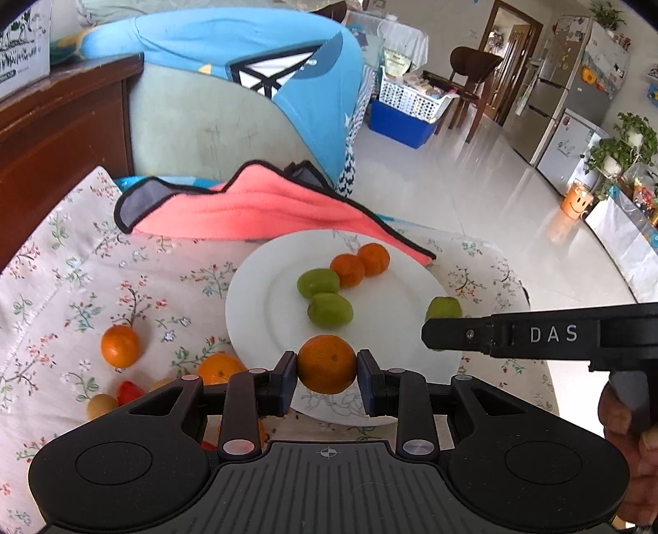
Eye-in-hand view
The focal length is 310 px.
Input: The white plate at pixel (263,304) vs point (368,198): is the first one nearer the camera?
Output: yes
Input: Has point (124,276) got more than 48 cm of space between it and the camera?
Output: no
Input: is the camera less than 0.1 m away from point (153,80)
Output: no
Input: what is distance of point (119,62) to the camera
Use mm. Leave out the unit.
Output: 229
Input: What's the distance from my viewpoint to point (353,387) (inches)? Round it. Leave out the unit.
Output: 8
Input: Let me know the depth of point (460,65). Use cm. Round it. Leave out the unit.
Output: 199
